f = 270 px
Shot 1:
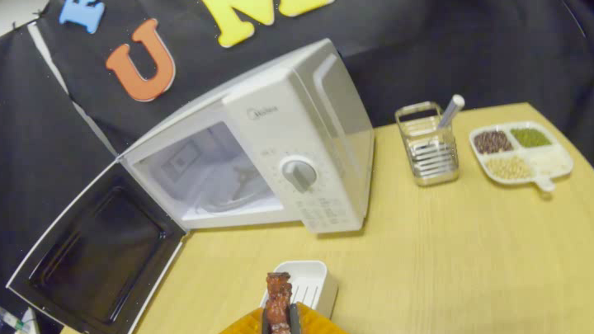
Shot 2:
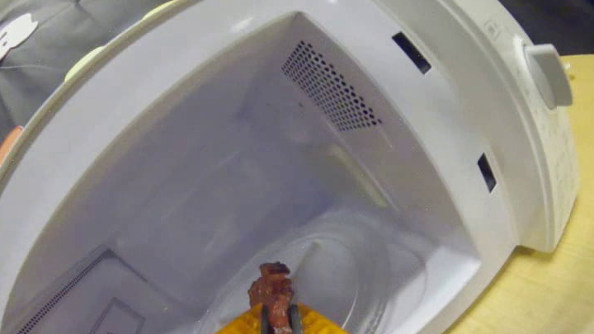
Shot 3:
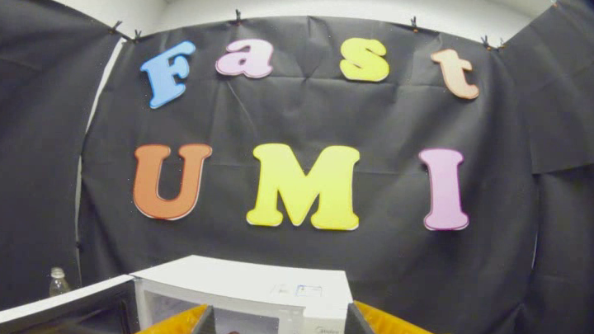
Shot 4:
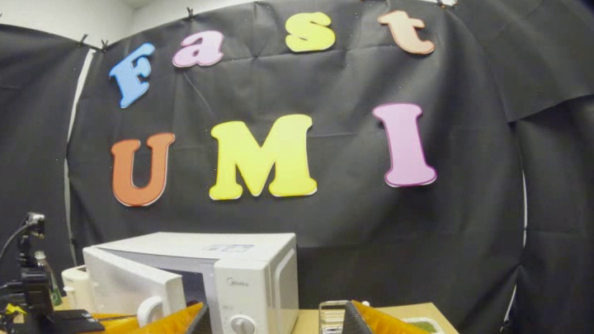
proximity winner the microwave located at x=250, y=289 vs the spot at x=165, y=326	the spot at x=165, y=326
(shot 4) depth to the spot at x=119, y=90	99.6cm
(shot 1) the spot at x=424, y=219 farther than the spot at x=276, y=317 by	21.2cm
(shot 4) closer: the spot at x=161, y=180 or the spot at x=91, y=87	the spot at x=161, y=180
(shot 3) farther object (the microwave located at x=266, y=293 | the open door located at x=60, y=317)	the microwave
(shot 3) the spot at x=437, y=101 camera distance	89.7cm
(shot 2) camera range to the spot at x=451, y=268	14.1cm
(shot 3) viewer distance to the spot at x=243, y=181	87.1cm
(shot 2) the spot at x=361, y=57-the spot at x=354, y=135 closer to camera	the spot at x=361, y=57
